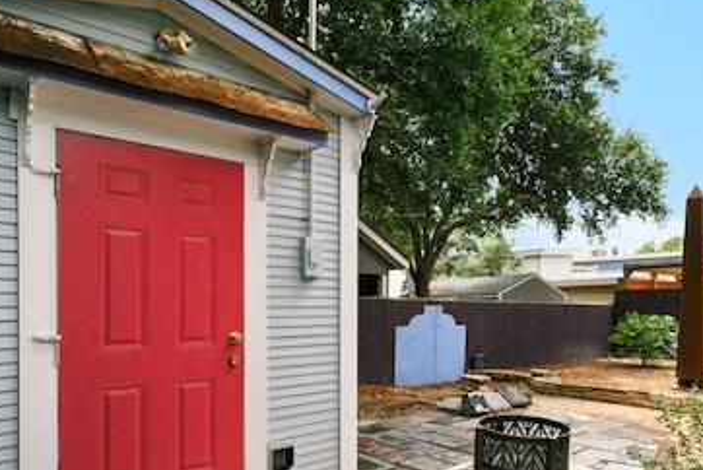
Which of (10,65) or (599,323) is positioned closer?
(10,65)

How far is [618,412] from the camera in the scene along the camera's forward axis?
6.42 meters

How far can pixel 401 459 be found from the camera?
4680 mm

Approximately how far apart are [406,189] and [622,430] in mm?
6457

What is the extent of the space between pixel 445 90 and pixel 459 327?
4.32m

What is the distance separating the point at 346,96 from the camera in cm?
383

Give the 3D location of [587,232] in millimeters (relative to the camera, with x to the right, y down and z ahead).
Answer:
(6884, -94, 14257)

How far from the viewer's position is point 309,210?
368 cm

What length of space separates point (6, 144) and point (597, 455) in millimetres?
4897

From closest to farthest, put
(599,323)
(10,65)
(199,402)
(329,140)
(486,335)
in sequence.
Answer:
(10,65)
(199,402)
(329,140)
(486,335)
(599,323)

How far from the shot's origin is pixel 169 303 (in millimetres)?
3124

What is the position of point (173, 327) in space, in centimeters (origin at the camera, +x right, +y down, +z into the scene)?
(-97, 54, 312)

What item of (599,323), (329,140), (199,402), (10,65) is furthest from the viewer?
(599,323)

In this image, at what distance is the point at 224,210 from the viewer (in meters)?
3.38

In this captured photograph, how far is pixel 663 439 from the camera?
4.96m

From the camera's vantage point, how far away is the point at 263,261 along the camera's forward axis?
3464 millimetres

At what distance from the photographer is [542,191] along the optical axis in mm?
13601

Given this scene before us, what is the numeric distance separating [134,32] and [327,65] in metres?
1.13

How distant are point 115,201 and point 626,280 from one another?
1573 centimetres

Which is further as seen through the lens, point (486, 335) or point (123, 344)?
point (486, 335)

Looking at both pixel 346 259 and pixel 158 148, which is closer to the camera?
pixel 158 148

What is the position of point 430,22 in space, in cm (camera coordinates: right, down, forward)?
(127, -316, 816)

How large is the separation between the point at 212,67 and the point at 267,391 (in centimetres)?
204
